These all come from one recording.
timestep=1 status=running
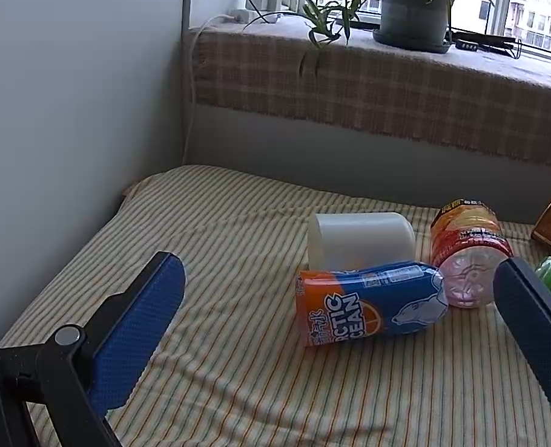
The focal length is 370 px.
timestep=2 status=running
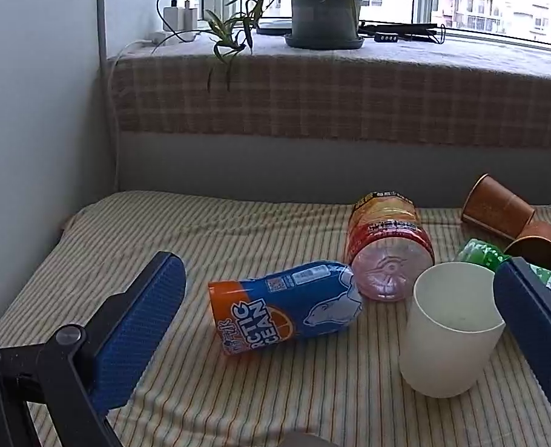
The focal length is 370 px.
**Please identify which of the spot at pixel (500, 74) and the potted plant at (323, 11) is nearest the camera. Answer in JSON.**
{"answer": "spot at pixel (500, 74)"}

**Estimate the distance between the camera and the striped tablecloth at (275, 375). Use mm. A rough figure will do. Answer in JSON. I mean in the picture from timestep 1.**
{"answer_mm": 292}

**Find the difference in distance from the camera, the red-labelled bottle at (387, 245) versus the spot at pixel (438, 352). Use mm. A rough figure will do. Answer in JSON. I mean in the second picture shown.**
{"answer_mm": 99}

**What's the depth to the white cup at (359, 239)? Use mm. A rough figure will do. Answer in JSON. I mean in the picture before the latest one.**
{"answer_mm": 339}

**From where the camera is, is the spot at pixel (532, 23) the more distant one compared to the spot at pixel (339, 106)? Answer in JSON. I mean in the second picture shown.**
{"answer": true}

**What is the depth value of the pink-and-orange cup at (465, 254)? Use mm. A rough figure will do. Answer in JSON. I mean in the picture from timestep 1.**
{"answer_mm": 314}

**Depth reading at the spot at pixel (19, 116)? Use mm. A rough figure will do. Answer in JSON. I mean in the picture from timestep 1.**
{"answer_mm": 332}

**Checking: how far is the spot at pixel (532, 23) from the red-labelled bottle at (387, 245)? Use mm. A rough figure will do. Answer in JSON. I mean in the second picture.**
{"answer_mm": 1350}

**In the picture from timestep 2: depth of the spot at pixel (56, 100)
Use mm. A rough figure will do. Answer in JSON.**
{"answer_mm": 489}

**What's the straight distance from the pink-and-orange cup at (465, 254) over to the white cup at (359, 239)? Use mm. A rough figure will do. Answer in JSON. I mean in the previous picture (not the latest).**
{"answer_mm": 101}

